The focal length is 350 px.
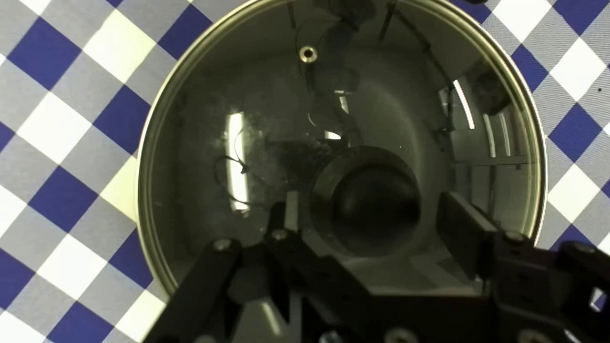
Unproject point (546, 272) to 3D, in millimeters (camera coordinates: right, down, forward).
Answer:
(69, 29, 100)

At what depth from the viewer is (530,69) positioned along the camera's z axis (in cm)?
32.5

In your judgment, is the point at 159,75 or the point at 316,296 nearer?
the point at 316,296

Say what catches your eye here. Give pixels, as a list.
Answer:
- dark knob [376, 209]

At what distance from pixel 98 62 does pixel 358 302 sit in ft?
0.976

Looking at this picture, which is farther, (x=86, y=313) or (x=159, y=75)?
(x=86, y=313)

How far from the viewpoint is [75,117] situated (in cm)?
29.1

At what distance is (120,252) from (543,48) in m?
0.426

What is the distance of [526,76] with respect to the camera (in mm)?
325

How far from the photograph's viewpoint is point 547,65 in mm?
327

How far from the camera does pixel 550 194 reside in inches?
13.49

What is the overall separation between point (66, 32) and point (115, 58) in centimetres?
4.1

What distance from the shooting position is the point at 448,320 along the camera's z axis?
0.289 feet

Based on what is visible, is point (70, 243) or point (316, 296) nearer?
point (316, 296)

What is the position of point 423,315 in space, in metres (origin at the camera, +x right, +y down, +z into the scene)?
(0.030, 0.037, 0.090)

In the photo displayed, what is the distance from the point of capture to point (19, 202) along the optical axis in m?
0.296

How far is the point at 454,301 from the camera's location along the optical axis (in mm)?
96

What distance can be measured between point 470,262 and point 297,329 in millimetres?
76
